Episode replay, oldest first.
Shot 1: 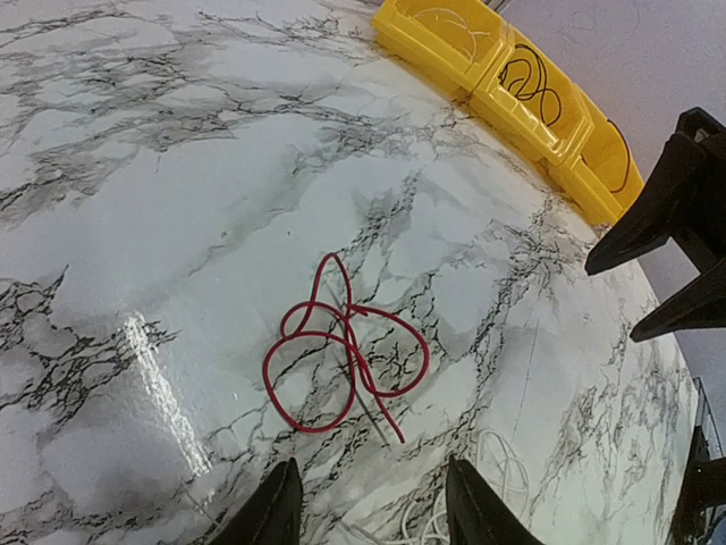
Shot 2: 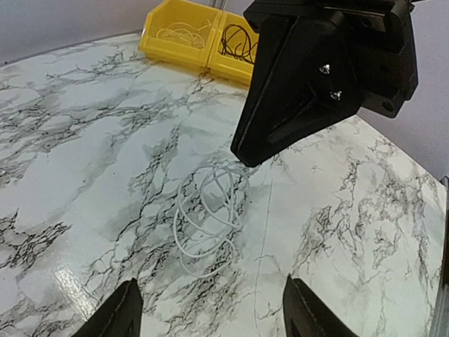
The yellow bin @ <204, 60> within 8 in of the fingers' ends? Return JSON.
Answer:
{"value": false}
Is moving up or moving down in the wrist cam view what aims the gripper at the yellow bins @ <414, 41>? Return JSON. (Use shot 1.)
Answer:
{"value": "up"}
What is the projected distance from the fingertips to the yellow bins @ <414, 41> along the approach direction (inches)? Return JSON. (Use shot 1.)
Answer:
{"value_in": 12.4}
